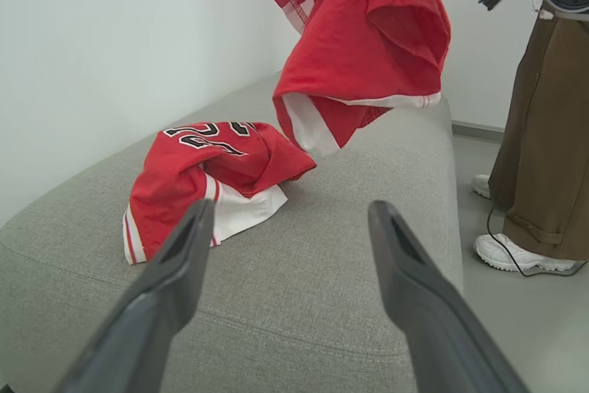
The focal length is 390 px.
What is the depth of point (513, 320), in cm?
82.0
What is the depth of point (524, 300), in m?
0.873
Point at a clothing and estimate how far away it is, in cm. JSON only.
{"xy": [222, 162], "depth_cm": 38.2}
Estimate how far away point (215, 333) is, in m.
0.350
